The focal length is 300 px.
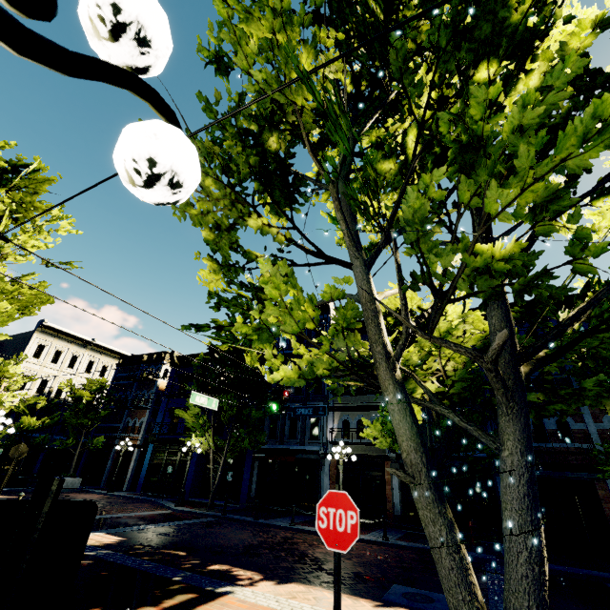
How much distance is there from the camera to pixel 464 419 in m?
2.56

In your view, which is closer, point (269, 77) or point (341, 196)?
point (269, 77)

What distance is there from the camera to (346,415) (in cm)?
1991

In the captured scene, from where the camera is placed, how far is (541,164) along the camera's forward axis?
145 cm

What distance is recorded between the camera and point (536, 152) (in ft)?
8.25

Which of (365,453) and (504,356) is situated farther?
(365,453)

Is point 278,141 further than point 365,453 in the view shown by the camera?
No

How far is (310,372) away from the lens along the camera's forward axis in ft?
9.52

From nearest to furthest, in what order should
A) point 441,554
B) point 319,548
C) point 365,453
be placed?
1. point 441,554
2. point 319,548
3. point 365,453

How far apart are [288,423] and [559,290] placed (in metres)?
21.6

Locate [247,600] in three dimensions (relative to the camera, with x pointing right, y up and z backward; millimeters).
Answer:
(-1145, -5875, -6055)

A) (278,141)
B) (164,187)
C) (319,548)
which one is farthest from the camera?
(319,548)

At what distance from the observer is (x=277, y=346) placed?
24.9m

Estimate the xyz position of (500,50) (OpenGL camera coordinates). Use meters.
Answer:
(1.68, 2.17, -2.61)

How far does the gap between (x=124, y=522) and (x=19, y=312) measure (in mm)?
9737

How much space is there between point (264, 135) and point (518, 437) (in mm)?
3350

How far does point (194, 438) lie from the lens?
1897cm

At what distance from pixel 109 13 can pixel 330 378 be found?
8.69 ft

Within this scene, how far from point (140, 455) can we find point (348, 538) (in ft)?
99.4

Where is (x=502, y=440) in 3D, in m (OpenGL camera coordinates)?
(1.53, -1.05, -2.36)

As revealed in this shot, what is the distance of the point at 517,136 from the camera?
4.87 ft

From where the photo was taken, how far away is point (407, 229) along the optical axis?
2.10m

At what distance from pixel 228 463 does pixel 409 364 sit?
23.0 meters
